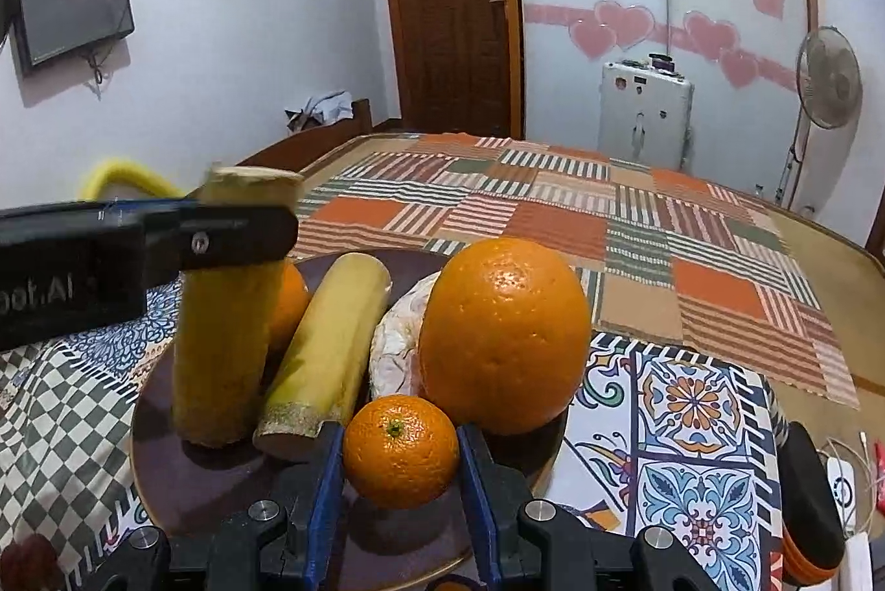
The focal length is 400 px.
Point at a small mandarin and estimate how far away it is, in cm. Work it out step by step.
Position in the image: (400, 451)
Edge pixels: (343, 452), (459, 452)
Size in the image = 459 - 343 = 116 px
Physical size ≈ 3.1 cm
Depth = focal length * physical size / size in the image = 400 * 3.1 / 116 = 10.7 cm
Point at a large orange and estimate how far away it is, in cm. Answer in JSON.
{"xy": [503, 337], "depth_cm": 10.7}
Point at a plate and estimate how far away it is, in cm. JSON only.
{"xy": [201, 492], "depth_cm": 13.8}
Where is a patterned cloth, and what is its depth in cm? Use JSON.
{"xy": [694, 447], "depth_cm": 13.9}
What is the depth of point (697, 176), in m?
1.402
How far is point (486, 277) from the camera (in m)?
0.113
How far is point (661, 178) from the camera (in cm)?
84.3
